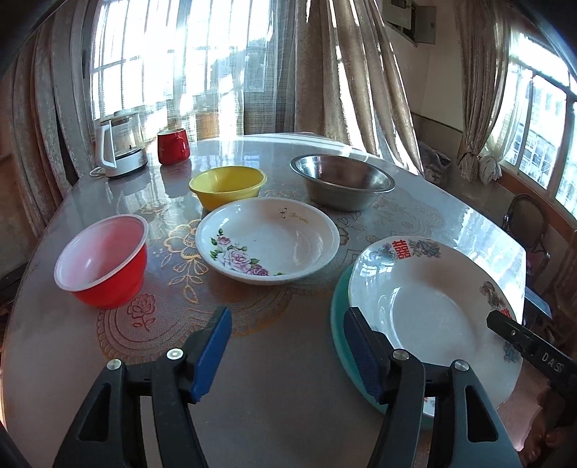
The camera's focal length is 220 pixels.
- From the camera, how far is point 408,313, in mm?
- 170 mm
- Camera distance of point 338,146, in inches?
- 27.9 in
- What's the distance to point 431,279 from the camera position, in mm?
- 194 mm
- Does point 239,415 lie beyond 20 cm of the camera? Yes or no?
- No
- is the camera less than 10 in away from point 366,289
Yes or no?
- Yes
